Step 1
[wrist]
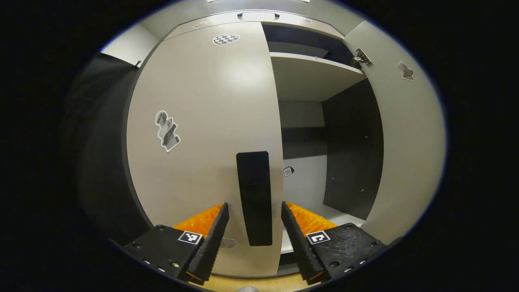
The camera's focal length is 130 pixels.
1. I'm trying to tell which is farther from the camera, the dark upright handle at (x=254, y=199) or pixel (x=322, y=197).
pixel (x=322, y=197)
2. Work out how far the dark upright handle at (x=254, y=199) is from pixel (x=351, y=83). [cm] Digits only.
37.3
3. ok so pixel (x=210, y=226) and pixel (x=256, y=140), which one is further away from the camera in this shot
pixel (x=256, y=140)
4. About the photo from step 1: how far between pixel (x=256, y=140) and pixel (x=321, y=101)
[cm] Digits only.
42.3
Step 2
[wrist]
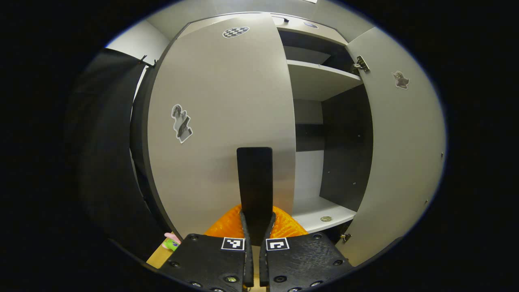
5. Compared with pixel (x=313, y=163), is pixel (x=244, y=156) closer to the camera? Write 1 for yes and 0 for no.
1
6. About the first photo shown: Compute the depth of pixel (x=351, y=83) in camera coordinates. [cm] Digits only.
23.6
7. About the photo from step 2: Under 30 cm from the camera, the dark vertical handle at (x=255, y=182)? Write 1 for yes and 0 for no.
1
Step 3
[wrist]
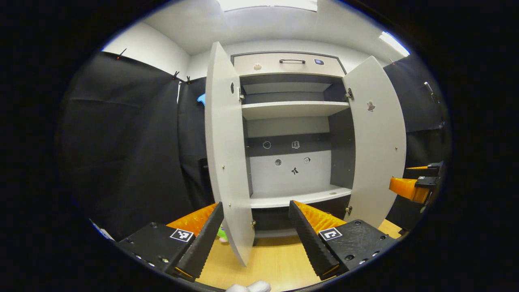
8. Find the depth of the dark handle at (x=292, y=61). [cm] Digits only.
40.7
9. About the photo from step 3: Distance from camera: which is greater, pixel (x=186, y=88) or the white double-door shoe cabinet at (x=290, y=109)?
pixel (x=186, y=88)
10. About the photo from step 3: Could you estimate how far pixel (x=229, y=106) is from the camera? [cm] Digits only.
30.5
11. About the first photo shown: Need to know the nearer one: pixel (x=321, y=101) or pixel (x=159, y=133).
pixel (x=159, y=133)
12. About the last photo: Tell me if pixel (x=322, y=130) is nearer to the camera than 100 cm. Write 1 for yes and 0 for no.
1
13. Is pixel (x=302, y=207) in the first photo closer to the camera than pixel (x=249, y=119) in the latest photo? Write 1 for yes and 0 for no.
1
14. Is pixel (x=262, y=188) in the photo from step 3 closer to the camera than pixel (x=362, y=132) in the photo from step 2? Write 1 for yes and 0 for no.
0
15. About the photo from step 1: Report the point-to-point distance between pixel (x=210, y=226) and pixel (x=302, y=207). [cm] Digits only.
48.7
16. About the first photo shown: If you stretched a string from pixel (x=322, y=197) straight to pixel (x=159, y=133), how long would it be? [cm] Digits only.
58.6
